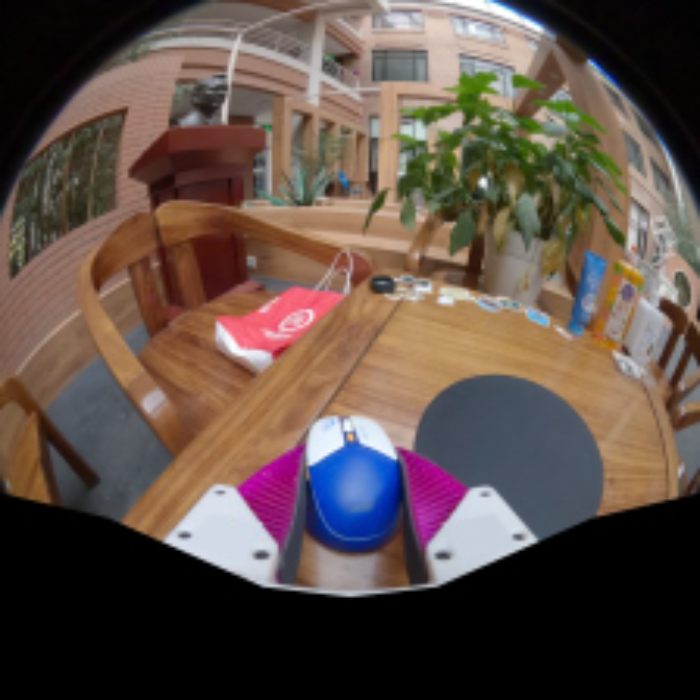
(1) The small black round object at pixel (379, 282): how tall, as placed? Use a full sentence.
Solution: The small black round object at pixel (379, 282) stands 20 mm high.
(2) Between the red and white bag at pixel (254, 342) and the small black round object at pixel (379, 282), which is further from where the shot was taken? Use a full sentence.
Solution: In this photo, of the small black round object at pixel (379, 282) and the red and white bag at pixel (254, 342), the more distant one is the red and white bag.
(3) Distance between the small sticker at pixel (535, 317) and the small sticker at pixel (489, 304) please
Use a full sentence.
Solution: From the small sticker at pixel (535, 317) to the small sticker at pixel (489, 304) it is 102 mm.
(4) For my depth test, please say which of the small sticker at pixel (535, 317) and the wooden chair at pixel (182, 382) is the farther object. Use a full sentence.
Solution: When the small sticker at pixel (535, 317) and the wooden chair at pixel (182, 382) are compared by camera distance, the farther is the wooden chair.
